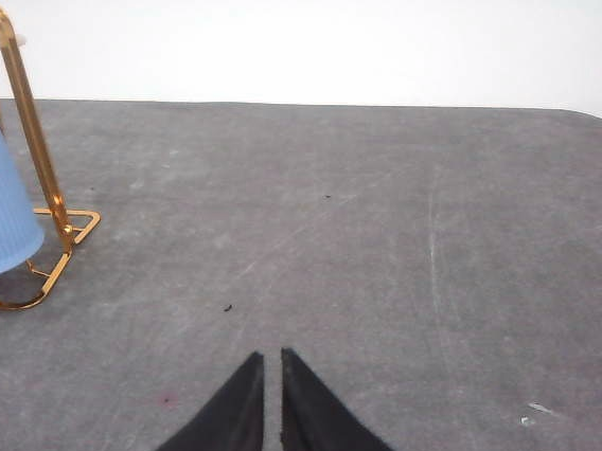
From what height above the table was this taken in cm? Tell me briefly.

It's 20.5 cm up.

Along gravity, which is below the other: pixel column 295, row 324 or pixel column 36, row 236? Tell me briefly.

Pixel column 295, row 324 is lower.

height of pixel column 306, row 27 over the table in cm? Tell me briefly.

It's 9.8 cm up.

